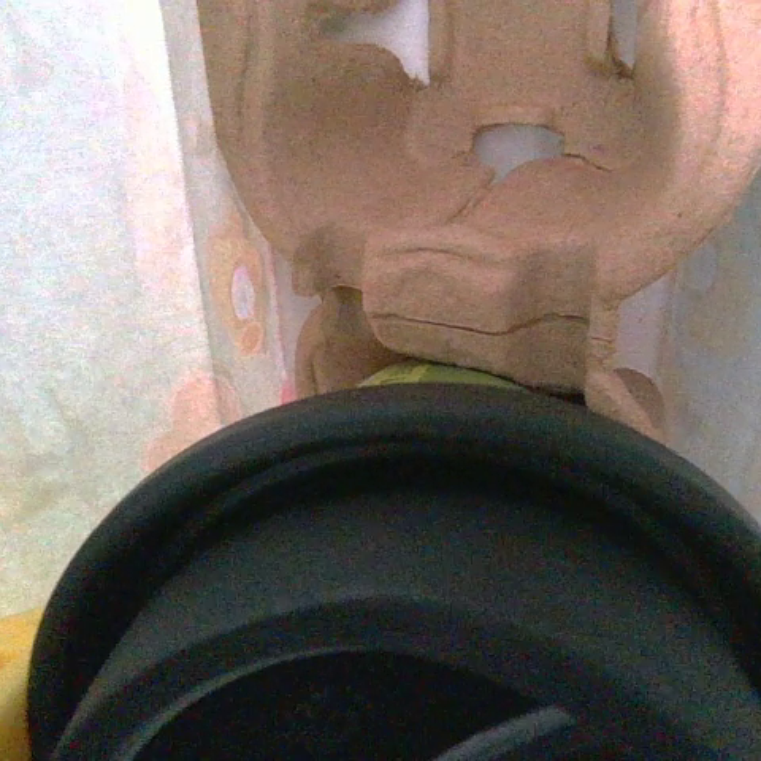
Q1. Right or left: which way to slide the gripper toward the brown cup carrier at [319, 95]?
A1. For alignment with the brown cup carrier at [319, 95], the direction of travel is left.

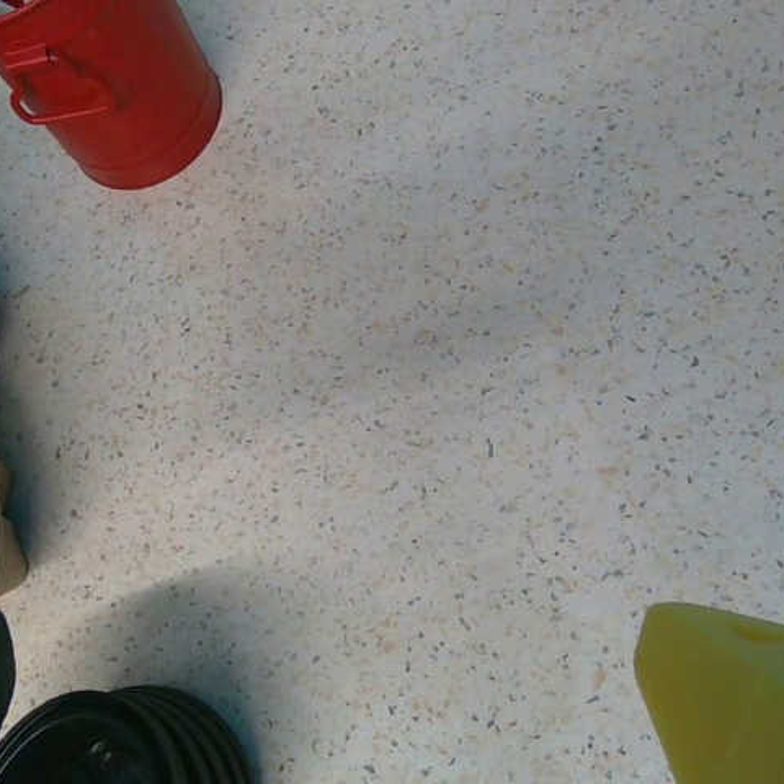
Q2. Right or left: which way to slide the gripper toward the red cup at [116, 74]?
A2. For alignment with the red cup at [116, 74], the direction of travel is left.

